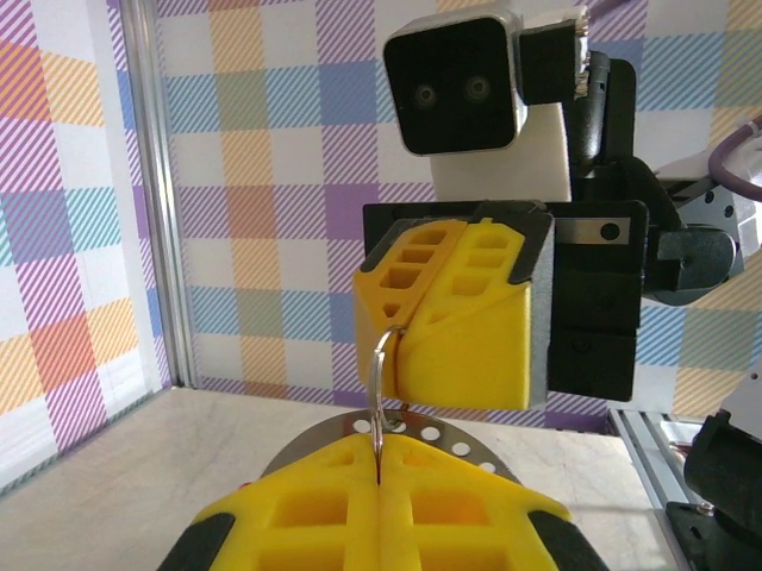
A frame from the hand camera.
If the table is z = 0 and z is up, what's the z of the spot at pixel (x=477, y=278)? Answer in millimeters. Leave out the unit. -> 327
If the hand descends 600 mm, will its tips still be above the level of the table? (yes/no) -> No
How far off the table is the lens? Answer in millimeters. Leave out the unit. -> 354
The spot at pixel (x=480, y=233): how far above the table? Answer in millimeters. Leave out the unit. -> 335
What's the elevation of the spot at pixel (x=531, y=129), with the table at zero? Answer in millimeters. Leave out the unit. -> 367
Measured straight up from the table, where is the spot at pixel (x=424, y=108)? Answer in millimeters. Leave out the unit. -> 375
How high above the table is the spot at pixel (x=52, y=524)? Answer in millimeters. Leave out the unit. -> 0
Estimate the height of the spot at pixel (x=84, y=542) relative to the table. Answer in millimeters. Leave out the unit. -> 0
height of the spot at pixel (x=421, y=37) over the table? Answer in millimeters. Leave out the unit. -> 396
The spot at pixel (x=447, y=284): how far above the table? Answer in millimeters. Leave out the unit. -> 326
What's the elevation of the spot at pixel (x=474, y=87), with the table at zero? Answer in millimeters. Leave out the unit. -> 380
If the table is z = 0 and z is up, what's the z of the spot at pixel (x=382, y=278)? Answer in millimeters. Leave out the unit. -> 326
